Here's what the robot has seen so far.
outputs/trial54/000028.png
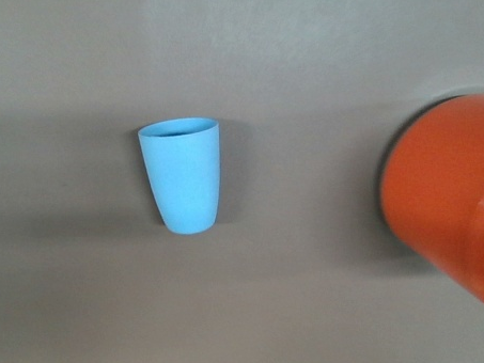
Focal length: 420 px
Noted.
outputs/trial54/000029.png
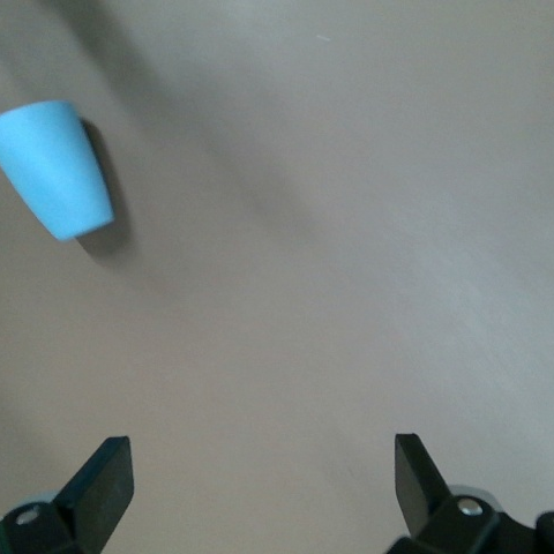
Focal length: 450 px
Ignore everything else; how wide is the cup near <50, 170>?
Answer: I'd put it at 0.074m.
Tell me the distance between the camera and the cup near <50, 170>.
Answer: The depth is 0.383m.
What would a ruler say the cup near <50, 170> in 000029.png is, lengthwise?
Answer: Around 0.115m long.
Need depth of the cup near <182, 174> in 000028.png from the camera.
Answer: I'd estimate 0.387m.
